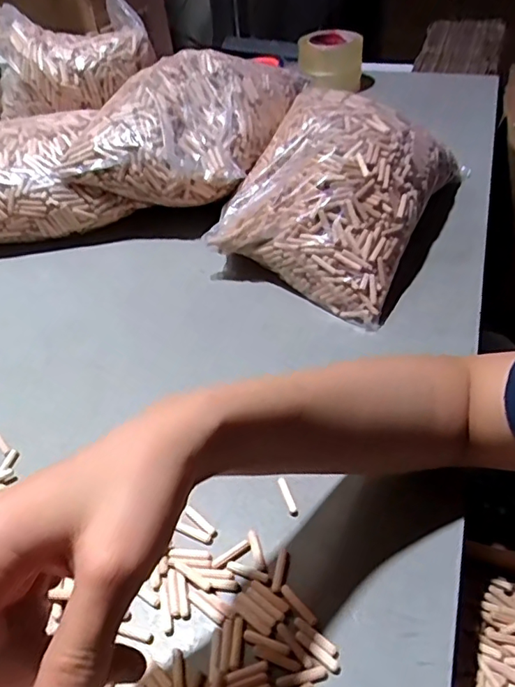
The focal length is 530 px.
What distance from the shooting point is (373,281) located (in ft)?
1.68

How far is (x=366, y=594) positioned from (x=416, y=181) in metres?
0.41

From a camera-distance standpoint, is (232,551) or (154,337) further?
(154,337)

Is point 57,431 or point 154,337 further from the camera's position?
point 154,337

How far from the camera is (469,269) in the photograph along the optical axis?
1.880 ft

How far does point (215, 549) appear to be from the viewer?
366 mm

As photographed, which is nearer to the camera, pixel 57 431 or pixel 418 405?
pixel 418 405

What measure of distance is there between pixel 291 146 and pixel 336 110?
6.2cm

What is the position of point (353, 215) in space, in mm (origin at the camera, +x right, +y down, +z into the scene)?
(93, -124, 513)

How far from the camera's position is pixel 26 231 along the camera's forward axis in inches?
24.92

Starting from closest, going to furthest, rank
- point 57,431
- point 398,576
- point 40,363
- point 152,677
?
point 152,677
point 398,576
point 57,431
point 40,363

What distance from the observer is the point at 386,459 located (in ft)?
1.08

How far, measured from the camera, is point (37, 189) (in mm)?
612

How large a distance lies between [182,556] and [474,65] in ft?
3.84

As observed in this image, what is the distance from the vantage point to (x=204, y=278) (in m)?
0.59

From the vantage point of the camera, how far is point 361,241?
1.687ft

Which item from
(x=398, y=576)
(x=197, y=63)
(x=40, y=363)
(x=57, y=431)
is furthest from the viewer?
(x=197, y=63)

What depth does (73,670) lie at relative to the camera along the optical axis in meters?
0.18

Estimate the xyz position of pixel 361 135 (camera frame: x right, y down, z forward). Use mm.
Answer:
(110, -219, 558)

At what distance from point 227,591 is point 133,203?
456mm

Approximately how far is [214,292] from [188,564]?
0.973 ft

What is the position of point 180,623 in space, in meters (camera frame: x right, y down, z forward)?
(-0.048, 0.175, 0.332)

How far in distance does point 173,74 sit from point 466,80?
0.56m
